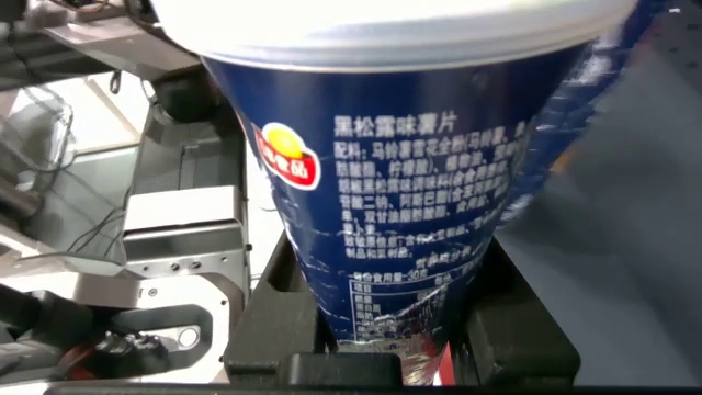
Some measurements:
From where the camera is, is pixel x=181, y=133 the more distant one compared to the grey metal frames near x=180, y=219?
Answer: Yes.
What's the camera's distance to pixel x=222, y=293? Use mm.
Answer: 408
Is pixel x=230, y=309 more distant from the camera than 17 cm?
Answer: Yes.
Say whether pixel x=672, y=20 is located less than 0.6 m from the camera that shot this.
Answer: Yes.
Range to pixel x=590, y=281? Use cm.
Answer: 25.9
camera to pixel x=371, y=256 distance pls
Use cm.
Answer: 6.1
